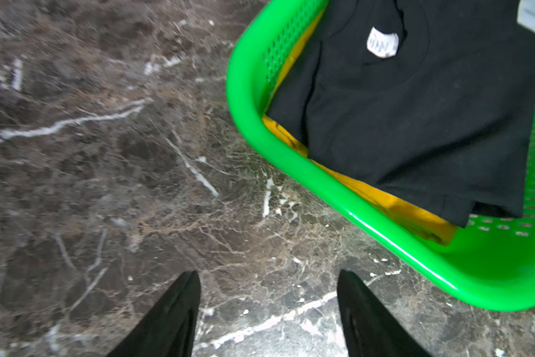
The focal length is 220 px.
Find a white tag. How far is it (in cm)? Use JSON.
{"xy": [382, 44], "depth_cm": 21.4}
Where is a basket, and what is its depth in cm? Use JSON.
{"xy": [508, 262], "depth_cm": 15.6}
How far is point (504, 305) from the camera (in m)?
0.14
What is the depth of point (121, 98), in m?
0.26
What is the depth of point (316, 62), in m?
0.20
